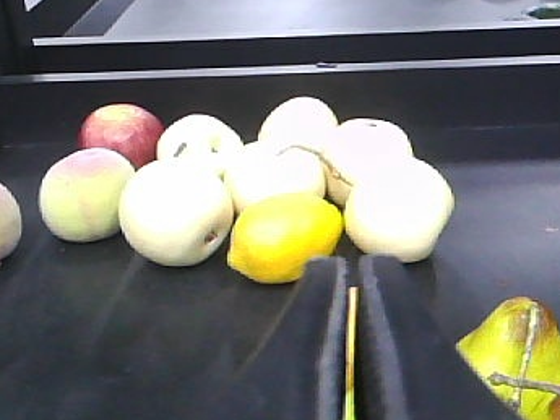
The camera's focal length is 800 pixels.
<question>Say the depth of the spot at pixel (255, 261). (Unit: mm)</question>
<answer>595 mm or so.</answer>
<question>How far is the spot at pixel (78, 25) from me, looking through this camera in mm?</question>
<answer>I'd estimate 1208 mm.</answer>
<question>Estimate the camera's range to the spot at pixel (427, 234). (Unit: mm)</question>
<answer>598 mm from the camera.</answer>
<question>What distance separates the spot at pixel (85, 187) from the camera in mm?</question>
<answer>Approximately 667 mm.</answer>
